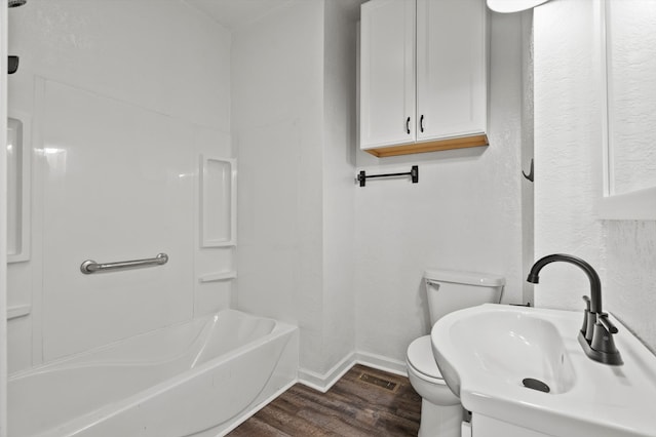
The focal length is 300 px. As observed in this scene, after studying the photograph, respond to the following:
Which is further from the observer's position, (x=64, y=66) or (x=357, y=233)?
(x=357, y=233)

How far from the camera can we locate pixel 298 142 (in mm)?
2073

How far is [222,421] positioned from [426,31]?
2409mm

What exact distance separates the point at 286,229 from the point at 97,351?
4.08 ft

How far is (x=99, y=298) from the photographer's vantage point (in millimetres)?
1667

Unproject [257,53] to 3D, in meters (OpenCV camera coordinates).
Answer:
(-0.53, -1.24, 2.30)

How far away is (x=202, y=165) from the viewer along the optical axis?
220 centimetres

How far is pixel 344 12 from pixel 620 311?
7.58 feet

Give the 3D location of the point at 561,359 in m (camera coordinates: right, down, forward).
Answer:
(0.66, 0.40, 0.86)

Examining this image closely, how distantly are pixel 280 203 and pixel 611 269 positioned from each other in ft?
5.70

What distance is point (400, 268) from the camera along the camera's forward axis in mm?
2147

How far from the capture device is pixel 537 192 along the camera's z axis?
4.22ft

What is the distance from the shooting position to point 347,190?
223 cm

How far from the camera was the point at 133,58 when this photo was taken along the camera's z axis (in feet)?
6.03

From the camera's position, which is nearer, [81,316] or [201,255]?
[81,316]

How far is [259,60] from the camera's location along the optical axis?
89.8 inches

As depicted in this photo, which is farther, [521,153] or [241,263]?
[241,263]

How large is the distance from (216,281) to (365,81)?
178 centimetres

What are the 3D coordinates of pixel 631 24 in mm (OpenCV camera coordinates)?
(809, -518, 808)

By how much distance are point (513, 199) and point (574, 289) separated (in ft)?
2.39

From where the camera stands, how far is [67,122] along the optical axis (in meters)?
1.55
